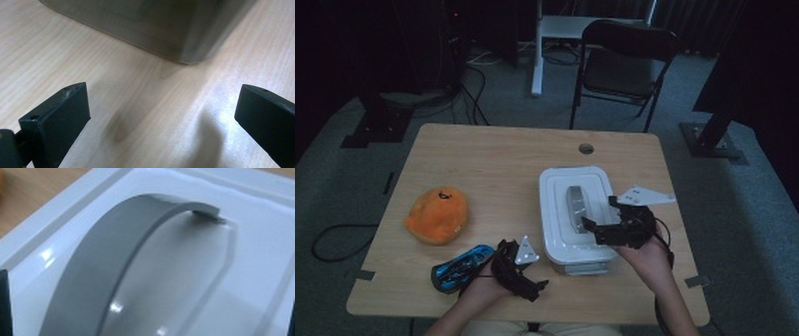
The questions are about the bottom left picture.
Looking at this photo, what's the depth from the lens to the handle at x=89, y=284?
Approximately 12.3 centimeters.
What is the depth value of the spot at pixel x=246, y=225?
Depth: 19.4 centimeters.
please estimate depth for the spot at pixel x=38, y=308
Maybe 16.6 centimeters.
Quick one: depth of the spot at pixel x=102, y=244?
Roughly 13.1 centimeters.
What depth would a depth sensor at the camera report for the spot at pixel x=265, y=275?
It's roughly 17.1 centimeters from the lens.
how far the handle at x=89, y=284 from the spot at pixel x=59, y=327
Just about 2.0 centimeters.
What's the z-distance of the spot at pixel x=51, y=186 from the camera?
Roughly 44.3 centimeters.
